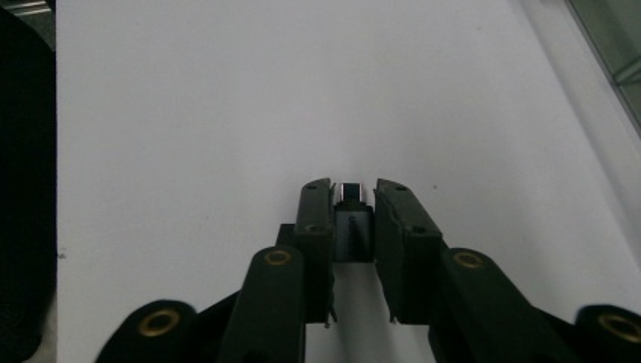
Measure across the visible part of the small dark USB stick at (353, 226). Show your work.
Physical size ≈ 2.3 cm
Edges: (353, 183), (353, 260)
Size in the image = 260 - 183 = 77 px
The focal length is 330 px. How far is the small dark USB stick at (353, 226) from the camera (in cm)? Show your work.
Distance = focal length × physical size / size in the image = 330 × 2.3 / 77 = 9.9 cm
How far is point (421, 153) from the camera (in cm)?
12.0
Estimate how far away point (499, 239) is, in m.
0.111
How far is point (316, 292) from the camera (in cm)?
7.2
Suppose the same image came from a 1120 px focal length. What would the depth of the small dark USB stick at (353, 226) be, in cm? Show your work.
Distance = focal length × physical size / size in the image = 1120 × 2.3 / 77 = 33.5 cm
